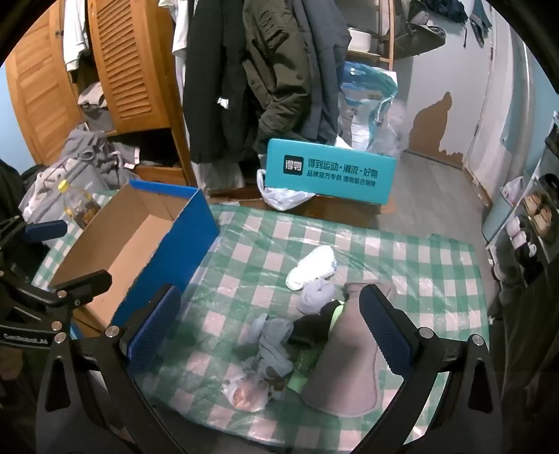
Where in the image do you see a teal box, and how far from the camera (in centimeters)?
(330,171), 52.5 centimeters

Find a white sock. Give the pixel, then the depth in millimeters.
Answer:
(311, 267), 334 millimeters

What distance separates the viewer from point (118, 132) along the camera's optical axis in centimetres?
79.5

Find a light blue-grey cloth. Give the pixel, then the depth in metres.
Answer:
(274, 344), 0.256 metres

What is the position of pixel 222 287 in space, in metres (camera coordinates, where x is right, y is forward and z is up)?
(-0.080, 0.342, -0.101)

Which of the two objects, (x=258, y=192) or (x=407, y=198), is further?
(x=407, y=198)

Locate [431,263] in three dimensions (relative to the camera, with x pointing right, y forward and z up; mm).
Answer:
(321, 337, -75)

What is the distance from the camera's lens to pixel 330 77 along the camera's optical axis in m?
0.403

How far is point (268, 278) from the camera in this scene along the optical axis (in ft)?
1.179

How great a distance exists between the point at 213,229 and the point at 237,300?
13.7 cm

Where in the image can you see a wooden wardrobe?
[122,63]

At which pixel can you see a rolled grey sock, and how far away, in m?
(314, 295), 0.294 m

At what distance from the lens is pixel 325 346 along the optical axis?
252mm

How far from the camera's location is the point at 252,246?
397mm

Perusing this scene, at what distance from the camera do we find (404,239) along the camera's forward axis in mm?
371

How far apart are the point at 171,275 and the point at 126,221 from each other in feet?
0.764

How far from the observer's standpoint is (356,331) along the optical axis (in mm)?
243

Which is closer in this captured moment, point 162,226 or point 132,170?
point 162,226

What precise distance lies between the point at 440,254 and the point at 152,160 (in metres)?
1.290

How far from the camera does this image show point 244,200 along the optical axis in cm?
80.8

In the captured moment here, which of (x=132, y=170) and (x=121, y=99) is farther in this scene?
(x=132, y=170)

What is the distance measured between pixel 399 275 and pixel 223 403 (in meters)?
0.360
